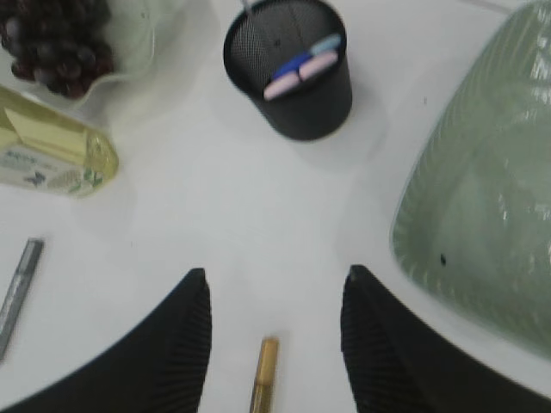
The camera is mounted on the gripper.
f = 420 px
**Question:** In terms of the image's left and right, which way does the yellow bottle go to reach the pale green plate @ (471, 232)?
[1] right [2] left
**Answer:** 1

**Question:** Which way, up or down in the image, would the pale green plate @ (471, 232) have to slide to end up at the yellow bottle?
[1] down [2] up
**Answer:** 2

